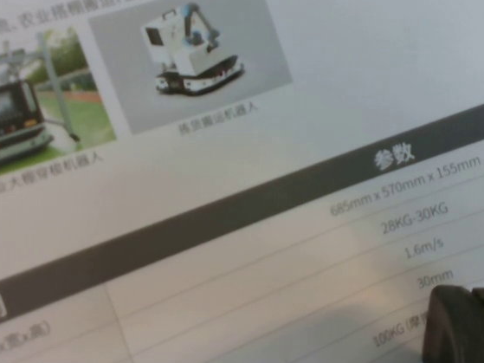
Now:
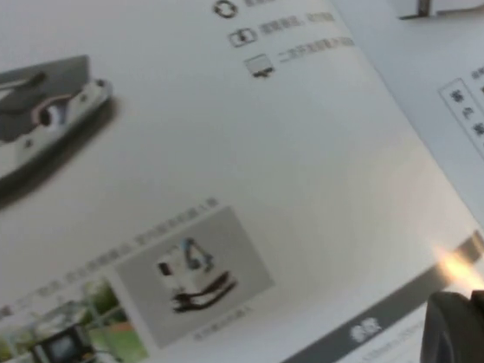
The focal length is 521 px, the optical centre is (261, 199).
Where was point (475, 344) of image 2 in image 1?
on the gripper
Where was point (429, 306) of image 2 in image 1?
on the gripper
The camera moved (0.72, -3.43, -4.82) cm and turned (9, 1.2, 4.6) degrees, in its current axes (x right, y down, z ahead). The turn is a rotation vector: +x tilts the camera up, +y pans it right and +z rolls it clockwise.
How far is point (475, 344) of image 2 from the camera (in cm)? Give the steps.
In image 1: it moves with the camera, so can't triangulate
Depth ≈ 8.6 cm
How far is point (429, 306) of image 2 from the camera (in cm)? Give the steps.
In image 1: it moves with the camera, so can't triangulate
Depth ≈ 10.9 cm
